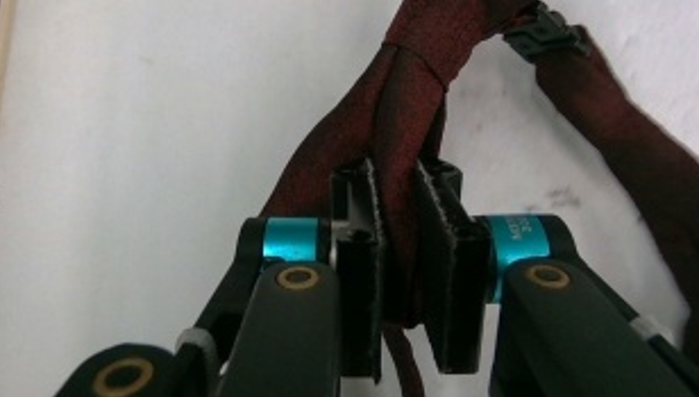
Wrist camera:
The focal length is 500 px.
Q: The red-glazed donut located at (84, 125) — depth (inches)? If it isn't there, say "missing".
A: missing
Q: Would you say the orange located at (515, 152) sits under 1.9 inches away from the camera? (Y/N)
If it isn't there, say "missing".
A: missing
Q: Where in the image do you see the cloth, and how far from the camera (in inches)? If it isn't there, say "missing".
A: (405, 191), 4 inches
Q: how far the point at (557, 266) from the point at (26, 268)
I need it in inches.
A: 5 inches
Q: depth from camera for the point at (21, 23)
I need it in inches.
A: 6 inches
